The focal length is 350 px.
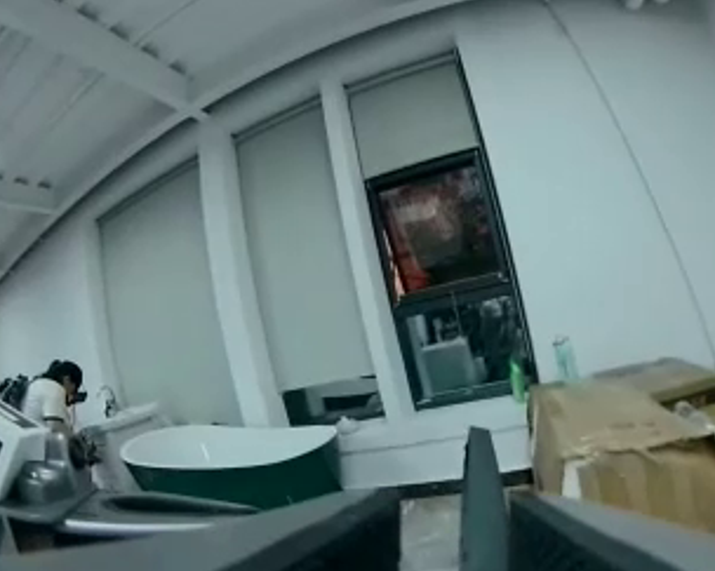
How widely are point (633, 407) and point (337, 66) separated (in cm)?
232.2

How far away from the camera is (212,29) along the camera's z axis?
1.91m

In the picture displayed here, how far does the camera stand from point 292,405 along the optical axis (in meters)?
2.38

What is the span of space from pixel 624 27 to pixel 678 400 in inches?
79.37

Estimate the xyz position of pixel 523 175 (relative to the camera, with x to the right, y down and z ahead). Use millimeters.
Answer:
(794, -568, 1596)

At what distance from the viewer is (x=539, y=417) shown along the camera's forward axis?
879 mm

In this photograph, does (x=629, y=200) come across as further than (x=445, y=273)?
No

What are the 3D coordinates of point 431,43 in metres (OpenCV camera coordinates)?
(0.363, -1.449, 1.888)

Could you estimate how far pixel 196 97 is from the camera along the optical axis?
226.0 cm

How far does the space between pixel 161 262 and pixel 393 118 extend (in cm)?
199.1

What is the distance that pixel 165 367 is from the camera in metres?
2.66

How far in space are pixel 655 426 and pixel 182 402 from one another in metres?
2.88

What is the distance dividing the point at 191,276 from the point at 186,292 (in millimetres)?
123

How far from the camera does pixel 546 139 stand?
1.56 metres

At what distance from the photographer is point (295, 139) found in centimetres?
230.3

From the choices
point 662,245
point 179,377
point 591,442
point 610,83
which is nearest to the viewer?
point 591,442

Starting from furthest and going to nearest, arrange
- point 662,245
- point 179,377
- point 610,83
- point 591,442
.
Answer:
point 179,377 > point 610,83 > point 662,245 > point 591,442

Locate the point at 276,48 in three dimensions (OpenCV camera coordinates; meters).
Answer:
(-0.547, -1.416, 2.013)

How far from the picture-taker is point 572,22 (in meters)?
1.52

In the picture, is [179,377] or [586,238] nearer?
[586,238]

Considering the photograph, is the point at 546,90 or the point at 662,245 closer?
the point at 662,245

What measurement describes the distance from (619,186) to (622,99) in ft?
1.64

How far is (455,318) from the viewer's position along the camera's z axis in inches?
76.77
